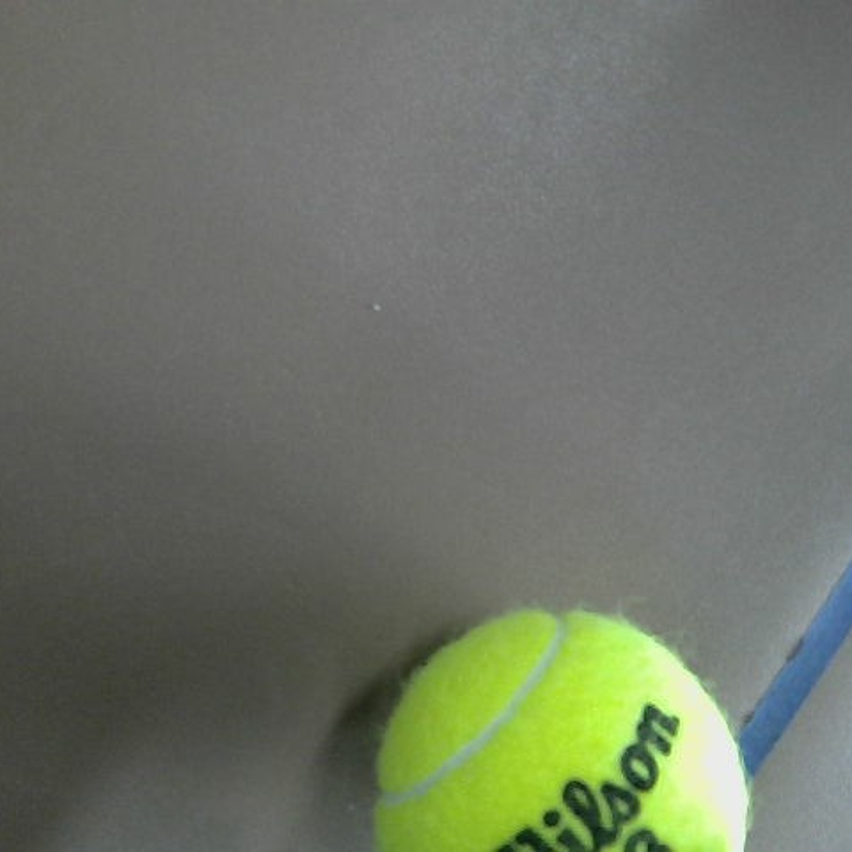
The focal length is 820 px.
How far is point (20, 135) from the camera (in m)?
0.16
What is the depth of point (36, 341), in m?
0.17
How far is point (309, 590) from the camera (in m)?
0.18
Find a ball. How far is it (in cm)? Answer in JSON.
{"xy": [551, 732], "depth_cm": 13.2}
